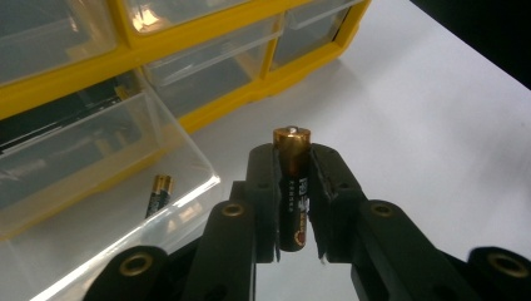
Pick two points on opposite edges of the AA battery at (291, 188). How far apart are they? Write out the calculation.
Real size ≈ 4.6 cm
Opposite edges: (291, 126), (291, 251)
Size in the image = 251 - 126 = 125 px
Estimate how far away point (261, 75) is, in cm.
28.0
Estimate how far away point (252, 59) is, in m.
0.249
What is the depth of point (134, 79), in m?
0.169
